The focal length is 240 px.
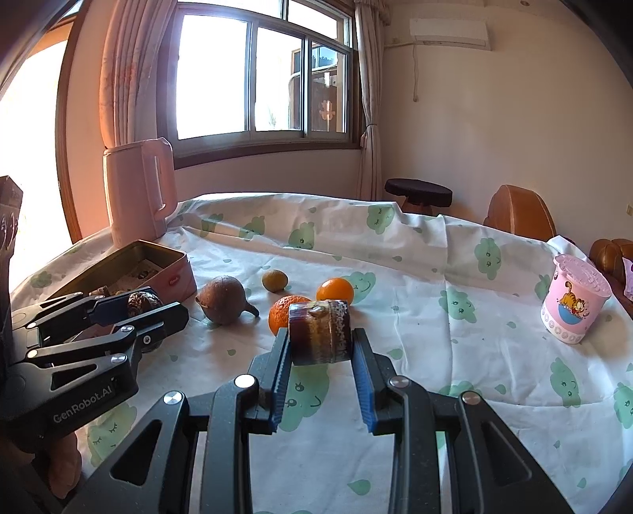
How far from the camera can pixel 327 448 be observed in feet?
0.416

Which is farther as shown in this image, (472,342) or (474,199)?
(474,199)

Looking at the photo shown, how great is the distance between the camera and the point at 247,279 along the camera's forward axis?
29.9 centimetres

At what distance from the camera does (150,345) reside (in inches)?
4.21

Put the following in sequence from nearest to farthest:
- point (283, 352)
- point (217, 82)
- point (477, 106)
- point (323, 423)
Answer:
point (283, 352)
point (323, 423)
point (217, 82)
point (477, 106)

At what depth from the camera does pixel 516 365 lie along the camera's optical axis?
0.165m

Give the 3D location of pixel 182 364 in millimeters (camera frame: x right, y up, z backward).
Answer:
(-121, -81, -179)

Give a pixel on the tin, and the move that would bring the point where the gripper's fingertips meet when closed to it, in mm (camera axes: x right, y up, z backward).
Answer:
(176, 279), offset (-162, 29, -111)

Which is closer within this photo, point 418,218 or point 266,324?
point 266,324

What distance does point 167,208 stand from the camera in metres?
0.402

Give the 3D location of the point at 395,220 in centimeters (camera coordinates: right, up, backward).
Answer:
(11.3, 7.8, -34.3)

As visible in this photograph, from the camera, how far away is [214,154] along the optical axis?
1139 millimetres

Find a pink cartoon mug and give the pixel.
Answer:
(576, 299)

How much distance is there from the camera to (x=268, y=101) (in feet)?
4.398

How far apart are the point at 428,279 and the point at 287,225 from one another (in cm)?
23.5

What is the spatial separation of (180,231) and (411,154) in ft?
7.658

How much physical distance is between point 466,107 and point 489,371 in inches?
97.05

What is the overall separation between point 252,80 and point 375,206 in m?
1.435

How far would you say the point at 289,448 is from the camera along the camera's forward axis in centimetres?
12.7
